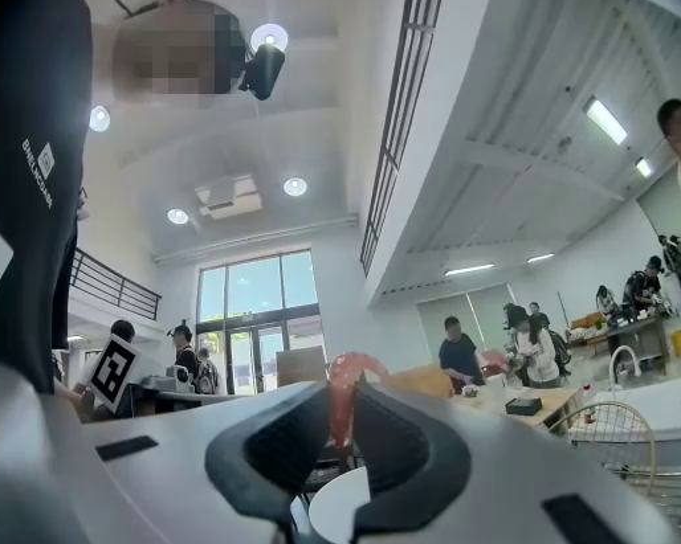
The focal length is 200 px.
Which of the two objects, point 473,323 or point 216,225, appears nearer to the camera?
point 473,323

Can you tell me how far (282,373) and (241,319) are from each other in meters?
2.646

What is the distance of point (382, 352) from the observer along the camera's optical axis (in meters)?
4.173

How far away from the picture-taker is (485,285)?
4.826 meters

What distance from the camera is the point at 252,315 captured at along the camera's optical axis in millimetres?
4880

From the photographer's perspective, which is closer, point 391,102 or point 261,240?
point 391,102

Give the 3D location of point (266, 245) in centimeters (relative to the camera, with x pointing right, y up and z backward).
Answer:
(-207.1, 76.0, -542.7)

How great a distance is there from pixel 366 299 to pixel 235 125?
4660 mm

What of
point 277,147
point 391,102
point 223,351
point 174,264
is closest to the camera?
point 391,102

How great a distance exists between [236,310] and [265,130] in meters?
4.345

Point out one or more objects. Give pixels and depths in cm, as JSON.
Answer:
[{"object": "pink shrimp", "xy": [341, 400], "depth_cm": 10.1}]

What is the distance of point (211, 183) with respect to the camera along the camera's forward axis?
391.9 cm

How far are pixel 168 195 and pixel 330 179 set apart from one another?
4.077m

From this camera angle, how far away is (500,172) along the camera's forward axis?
1.747m

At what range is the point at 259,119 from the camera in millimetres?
3186

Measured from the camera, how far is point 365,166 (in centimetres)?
368.5

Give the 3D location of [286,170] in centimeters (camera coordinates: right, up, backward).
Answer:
(-123.4, 236.0, -427.4)

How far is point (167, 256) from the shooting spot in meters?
4.731
